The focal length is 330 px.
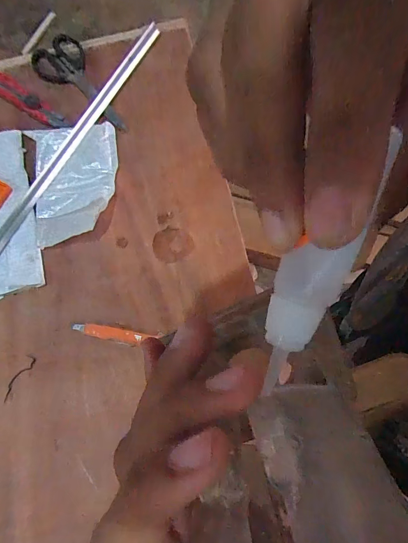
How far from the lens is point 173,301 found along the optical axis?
42.7cm

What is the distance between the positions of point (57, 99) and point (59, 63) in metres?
0.06

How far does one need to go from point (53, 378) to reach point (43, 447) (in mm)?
83

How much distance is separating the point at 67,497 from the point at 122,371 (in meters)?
0.16

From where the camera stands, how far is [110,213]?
1.535ft

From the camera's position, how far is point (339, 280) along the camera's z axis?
0.305 feet

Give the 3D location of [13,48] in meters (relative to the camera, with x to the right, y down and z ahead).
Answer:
(-0.895, -1.010, 1.745)

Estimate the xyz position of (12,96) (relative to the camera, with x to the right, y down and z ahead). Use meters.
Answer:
(-0.290, -0.253, 0.548)

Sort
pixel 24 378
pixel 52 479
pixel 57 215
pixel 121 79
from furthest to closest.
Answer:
pixel 121 79, pixel 57 215, pixel 24 378, pixel 52 479

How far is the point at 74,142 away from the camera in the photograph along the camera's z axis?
0.50 meters

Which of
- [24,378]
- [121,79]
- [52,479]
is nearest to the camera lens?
[52,479]

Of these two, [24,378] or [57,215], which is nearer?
[24,378]

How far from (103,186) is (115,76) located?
17.6 cm

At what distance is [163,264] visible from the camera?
44.5cm

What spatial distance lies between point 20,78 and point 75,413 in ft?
1.66

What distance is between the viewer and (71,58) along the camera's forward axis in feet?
1.86

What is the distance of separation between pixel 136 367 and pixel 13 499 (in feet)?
0.69

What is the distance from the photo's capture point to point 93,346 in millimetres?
406

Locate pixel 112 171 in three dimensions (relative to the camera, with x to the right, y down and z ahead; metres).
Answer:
(-0.131, -0.133, 0.495)

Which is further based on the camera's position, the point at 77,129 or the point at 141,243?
the point at 77,129

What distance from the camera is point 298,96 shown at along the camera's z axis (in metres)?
0.09

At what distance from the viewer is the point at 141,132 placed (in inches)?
20.66

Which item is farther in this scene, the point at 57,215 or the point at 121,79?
the point at 121,79
